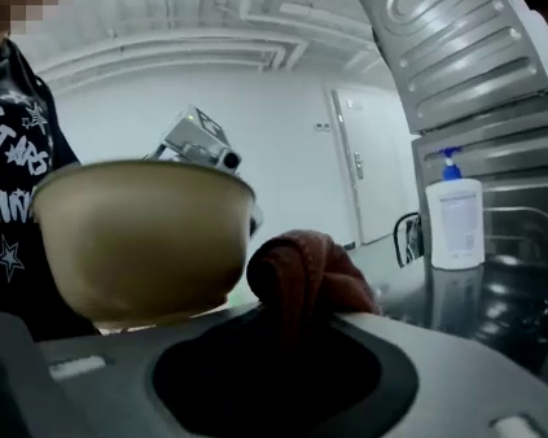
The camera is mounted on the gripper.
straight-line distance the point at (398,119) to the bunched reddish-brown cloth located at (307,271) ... 3.43 metres
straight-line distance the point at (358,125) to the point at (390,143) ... 0.63 metres
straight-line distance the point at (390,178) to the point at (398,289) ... 2.68 metres
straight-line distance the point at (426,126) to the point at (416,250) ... 1.00 metres
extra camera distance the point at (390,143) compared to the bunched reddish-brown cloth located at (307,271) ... 2.33 metres
